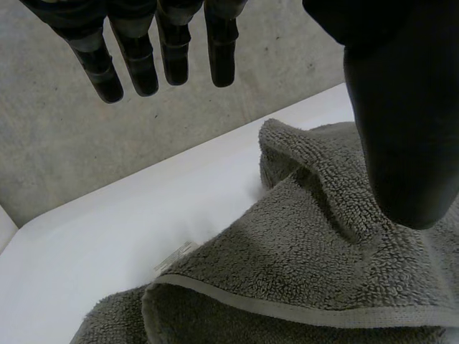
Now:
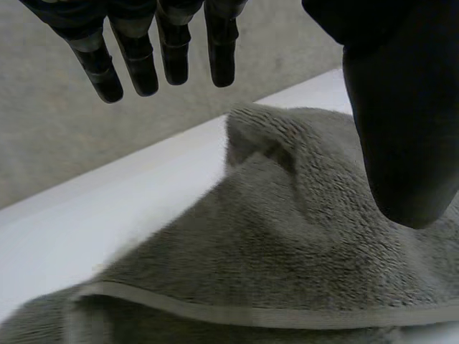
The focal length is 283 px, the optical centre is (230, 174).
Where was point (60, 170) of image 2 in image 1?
[105, 173]
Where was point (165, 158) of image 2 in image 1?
[203, 163]
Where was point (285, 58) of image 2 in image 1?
[318, 62]
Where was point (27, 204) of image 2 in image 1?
[77, 205]
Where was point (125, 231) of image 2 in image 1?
[173, 233]
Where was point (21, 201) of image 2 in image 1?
[70, 202]
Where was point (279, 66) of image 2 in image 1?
[312, 70]
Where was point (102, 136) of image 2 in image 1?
[143, 141]
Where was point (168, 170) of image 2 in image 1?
[207, 175]
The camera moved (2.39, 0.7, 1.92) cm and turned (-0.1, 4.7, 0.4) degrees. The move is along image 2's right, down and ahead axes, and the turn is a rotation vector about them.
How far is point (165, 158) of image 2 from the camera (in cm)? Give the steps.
Match in image 1: (203, 163)
Lens distortion: small
With the camera's turn undone = (203, 163) rotated by (0.1, -4.7, -0.4) degrees = (179, 163)
Parallax in x = 179 - 165 = 14 px
Pixels from centre = 179 - 230 = -51 px
Depth = (focal length * move right - pixels from centre * move ahead) / parallax = (283 * 2.39 - (-51) * 1.92) / 14 = (676.37 - (-97.92)) / 14 = 774.29 / 14 = 55.3 cm
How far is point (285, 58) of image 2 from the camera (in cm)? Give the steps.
Match in image 1: (318, 62)
Lens distortion: small
With the camera's turn undone = (318, 62) rotated by (0.1, -4.7, -0.4) degrees = (292, 63)
Parallax in x = 292 - 285 = 7 px, too small to triangulate
Depth: about 74.3 cm
